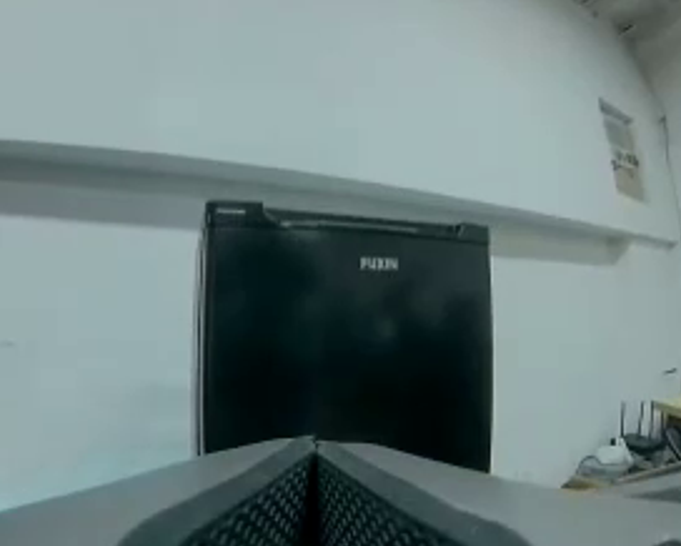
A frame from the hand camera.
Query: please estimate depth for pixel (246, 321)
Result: 15.6 inches
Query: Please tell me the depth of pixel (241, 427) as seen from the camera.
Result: 15.1 inches
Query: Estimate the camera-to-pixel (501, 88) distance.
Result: 55.3 inches
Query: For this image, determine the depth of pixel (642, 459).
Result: 57.1 inches
